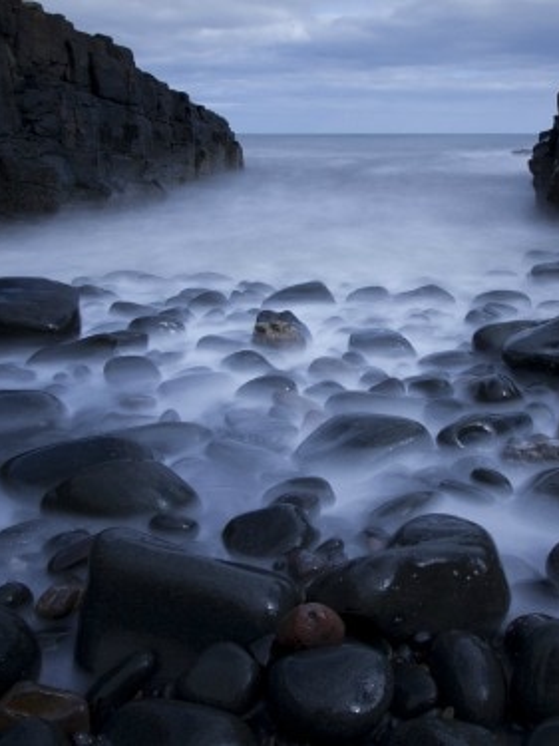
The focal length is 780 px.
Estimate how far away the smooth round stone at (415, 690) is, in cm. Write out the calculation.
Endpoints: (413, 662), (413, 717)
True size ≈ 10.7 cm
Size in the image = 717 - 662 = 55 px
Depth = focal length · true size / size in the image = 780 · 10.7 / 55 = 151.7 cm
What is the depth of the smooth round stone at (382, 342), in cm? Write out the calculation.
Endpoints: (347, 342), (411, 343)
True size ≈ 31.8 cm
Size in the image = √((411 - 347)² + (343 - 342)²) = 64 px
Depth = focal length · true size / size in the image = 780 · 31.8 / 64 = 387.6 cm
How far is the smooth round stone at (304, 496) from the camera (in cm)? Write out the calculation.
Endpoints: (271, 486), (336, 500)
True size ≈ 20.1 cm
Size in the image = √((336 - 271)² + (500 - 486)²) = 66 px
Depth = focal length · true size / size in the image = 780 · 20.1 / 66 = 237.5 cm
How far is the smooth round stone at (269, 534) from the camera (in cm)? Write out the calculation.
Endpoints: (223, 546), (310, 520)
True size ≈ 24.5 cm
Size in the image = √((310 - 223)² + (546 - 520)²) = 91 px
Depth = focal length · true size / size in the image = 780 · 24.5 / 91 = 210.0 cm
